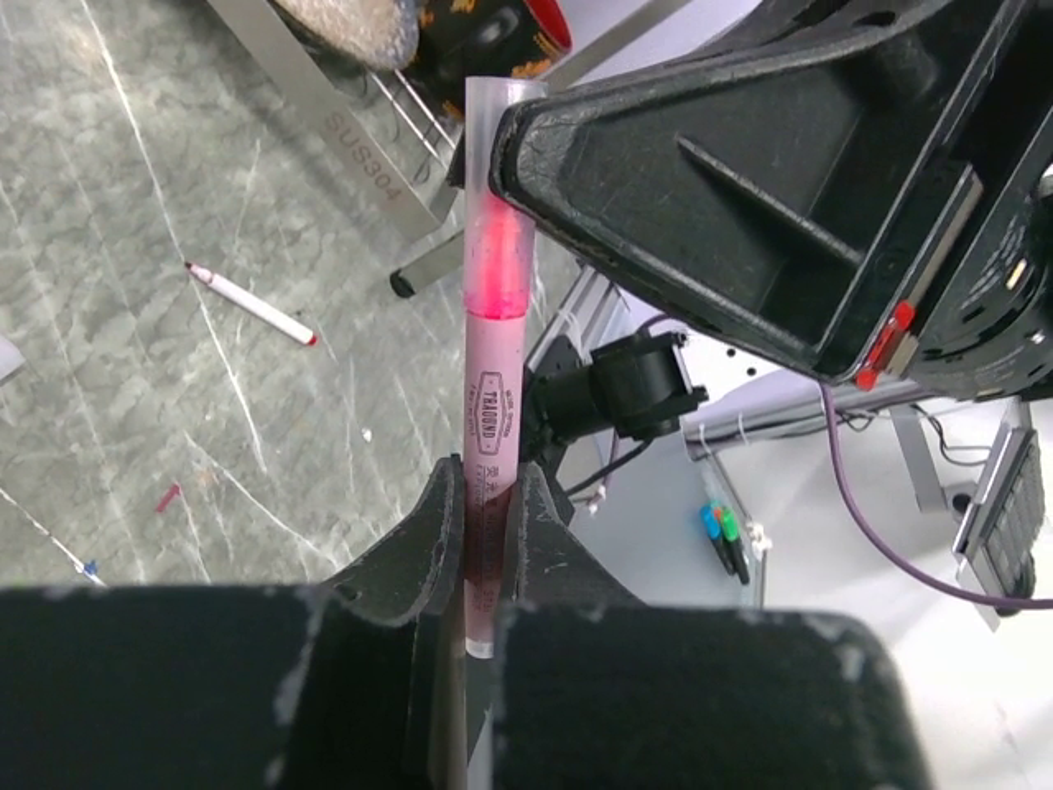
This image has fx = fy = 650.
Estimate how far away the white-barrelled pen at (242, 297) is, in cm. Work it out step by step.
True span ≈ 8.5 cm
Endpoints: (185, 263), (315, 341)
Span in pixels = √((315 − 185)² + (341 − 263)²) = 152 px
Depth = focal length × true span ÷ span in pixels = 650 × 8.5 ÷ 152 = 36.3 cm
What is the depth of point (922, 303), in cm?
13.3
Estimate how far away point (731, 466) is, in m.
1.02
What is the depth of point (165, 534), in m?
0.31
